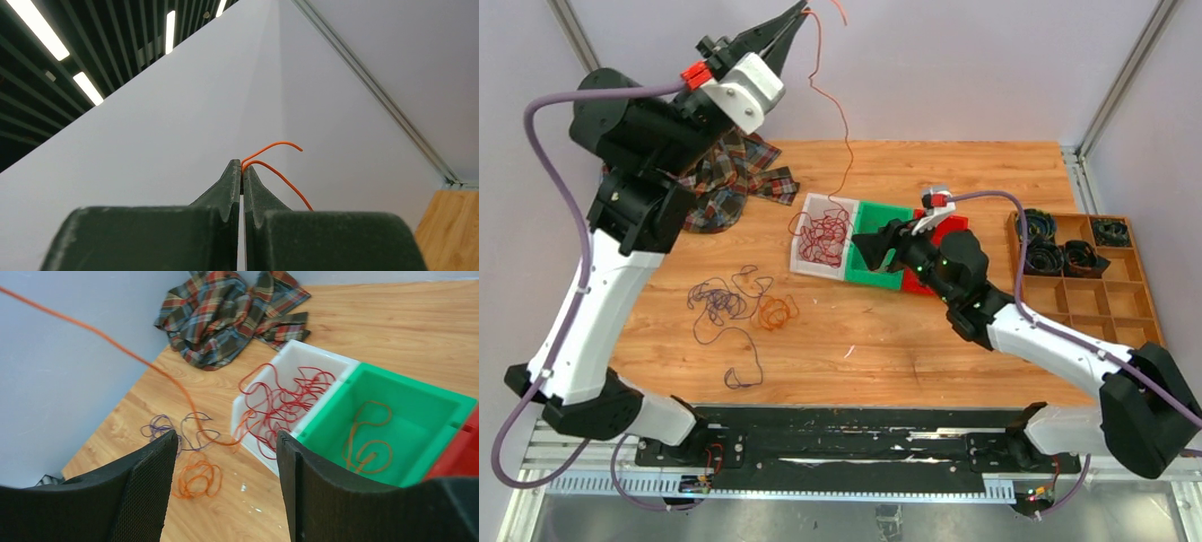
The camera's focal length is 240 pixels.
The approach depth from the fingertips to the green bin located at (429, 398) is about 0.093 metres.
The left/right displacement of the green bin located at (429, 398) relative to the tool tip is 0.214 metres right.
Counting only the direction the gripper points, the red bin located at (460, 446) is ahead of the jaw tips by 0.032 metres.
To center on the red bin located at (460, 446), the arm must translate right.
